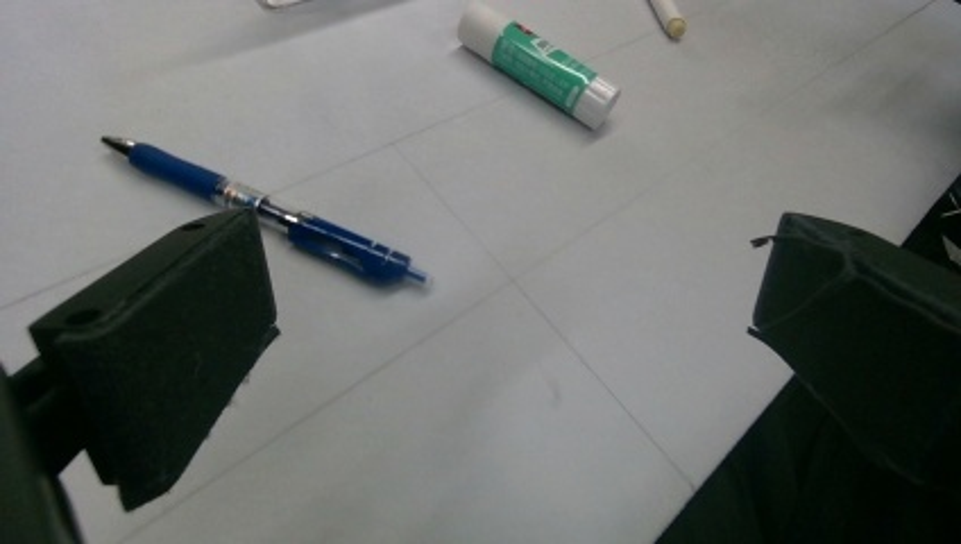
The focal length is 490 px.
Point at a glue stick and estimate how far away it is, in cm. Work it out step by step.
Pixel: (540, 64)
Edges: (523, 84), (548, 44)
Size in the image = √((548 - 523)² + (84 - 44)²) = 47 px
True size ≈ 2.4 cm
Distance = focal length × true size / size in the image = 490 × 2.4 / 47 = 25.0 cm
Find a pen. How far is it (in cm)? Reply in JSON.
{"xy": [268, 209], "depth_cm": 20.2}
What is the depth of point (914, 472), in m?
0.063
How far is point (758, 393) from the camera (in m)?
0.212
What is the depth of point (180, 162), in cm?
20.4
